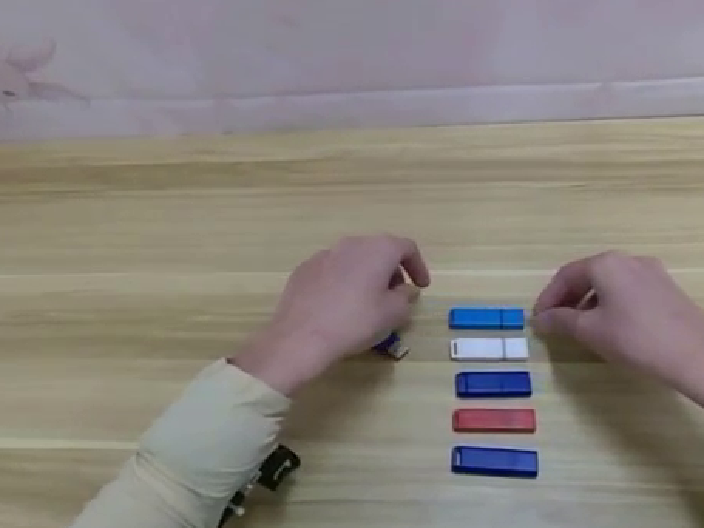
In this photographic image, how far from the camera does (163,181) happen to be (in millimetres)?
681

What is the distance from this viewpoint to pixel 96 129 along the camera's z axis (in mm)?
725

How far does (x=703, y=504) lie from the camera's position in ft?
1.523

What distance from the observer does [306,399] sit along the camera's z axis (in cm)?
54.2

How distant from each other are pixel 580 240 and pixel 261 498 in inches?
13.05

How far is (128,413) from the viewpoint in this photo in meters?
0.557

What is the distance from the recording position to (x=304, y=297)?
1.443 ft

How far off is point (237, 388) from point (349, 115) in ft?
1.278

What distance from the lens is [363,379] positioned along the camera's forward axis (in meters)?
0.546

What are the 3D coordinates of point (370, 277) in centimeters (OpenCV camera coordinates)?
(1.1, 0.9, 45.3)

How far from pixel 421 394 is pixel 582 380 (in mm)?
113

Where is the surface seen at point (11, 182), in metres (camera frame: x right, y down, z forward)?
(-0.318, -0.083, 0.689)

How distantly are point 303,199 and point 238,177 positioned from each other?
0.072 metres

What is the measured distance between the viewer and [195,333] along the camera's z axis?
584 mm

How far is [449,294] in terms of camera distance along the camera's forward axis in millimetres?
577

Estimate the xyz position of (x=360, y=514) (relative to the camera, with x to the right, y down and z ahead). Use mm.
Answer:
(6, 185, 482)
